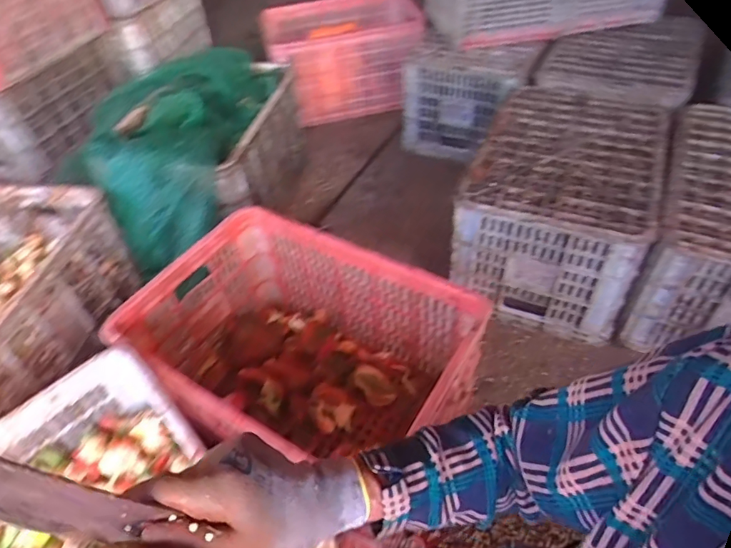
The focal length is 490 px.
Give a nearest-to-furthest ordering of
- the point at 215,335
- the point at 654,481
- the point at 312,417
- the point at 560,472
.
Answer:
the point at 654,481, the point at 560,472, the point at 312,417, the point at 215,335

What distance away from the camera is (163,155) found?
108.2cm

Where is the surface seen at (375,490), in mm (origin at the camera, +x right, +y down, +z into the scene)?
(7, 160, 361)

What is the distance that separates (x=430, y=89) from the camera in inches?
57.76

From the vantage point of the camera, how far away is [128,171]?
3.458 ft

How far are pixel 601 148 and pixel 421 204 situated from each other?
1.945 ft

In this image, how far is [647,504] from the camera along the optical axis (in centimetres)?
26.8

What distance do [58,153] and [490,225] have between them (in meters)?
1.536

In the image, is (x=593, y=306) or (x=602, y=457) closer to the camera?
(x=602, y=457)

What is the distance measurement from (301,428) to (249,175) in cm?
62.5

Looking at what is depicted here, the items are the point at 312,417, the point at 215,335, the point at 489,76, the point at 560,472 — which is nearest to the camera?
the point at 560,472

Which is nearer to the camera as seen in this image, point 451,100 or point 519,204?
point 519,204

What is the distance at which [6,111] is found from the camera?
1.446 meters

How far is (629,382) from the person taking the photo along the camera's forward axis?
0.303 meters

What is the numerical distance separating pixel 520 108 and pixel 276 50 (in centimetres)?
85.7

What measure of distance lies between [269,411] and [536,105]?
36.96 inches

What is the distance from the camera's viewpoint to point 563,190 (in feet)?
3.105

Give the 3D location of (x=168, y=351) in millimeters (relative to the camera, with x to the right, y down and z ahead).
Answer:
(-385, 151, 952)

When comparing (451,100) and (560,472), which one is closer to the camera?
(560,472)

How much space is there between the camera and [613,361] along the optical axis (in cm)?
100.6

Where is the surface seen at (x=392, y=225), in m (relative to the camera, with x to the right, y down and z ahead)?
(0.083, -0.150, 1.517)

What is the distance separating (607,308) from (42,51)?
5.691ft

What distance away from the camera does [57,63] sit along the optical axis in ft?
5.151
